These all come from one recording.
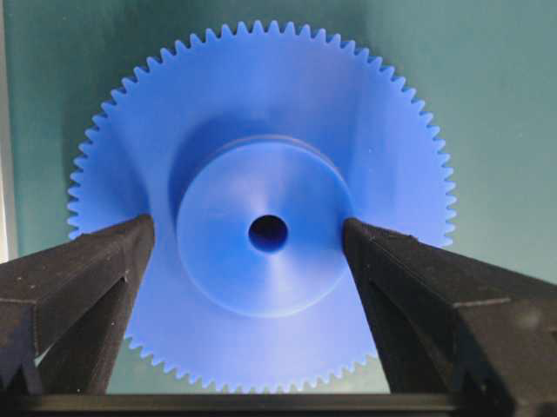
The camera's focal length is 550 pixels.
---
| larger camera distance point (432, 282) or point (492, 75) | Point (492, 75) |
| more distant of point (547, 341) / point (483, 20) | Point (483, 20) |
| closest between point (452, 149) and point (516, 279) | Point (516, 279) |
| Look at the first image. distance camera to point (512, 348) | 89 mm |
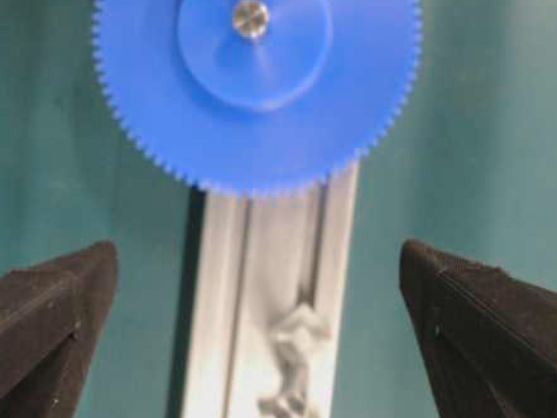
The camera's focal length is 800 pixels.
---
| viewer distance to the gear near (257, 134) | 281 mm |
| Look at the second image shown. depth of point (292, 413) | 309 mm |
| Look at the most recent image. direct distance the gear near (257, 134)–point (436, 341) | 150 mm |
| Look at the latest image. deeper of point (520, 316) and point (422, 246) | Point (422, 246) |
